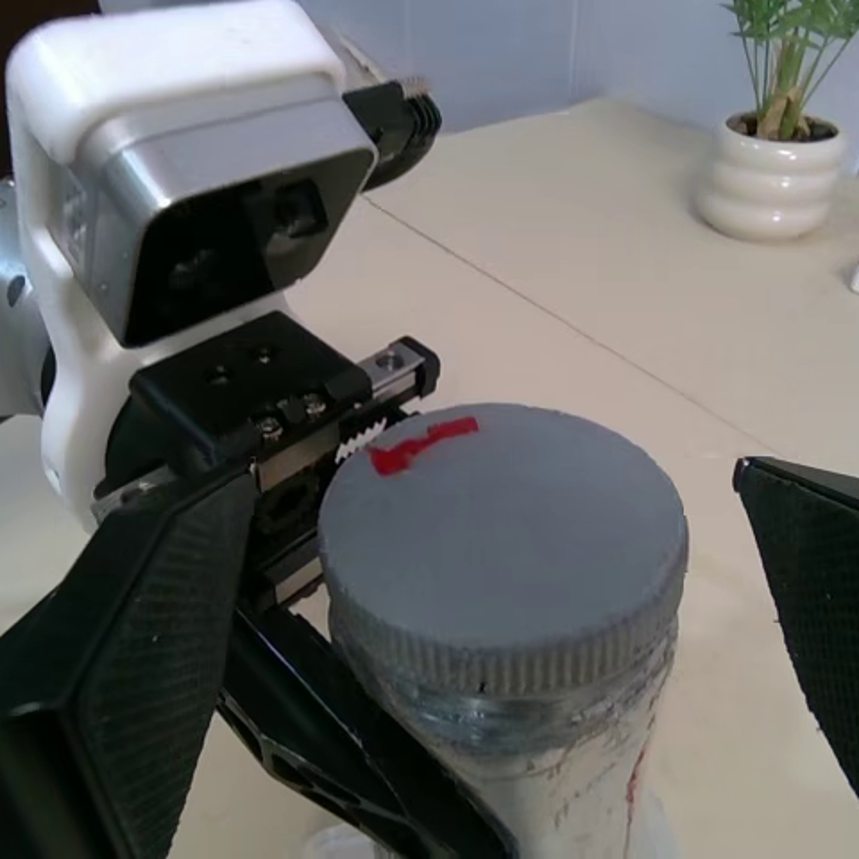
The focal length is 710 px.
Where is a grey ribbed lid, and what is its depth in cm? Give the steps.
Pixel: (498, 535)
Opposite edges: (321, 550), (686, 550)
Size in pixels = 686 - 321 = 365 px
Physical size ≈ 4.6 cm
Distance = focal length · physical size / size in pixels = 710 · 4.6 / 365 = 8.9 cm
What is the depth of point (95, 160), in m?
0.09
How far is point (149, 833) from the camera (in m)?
0.07
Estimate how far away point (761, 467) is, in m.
0.10
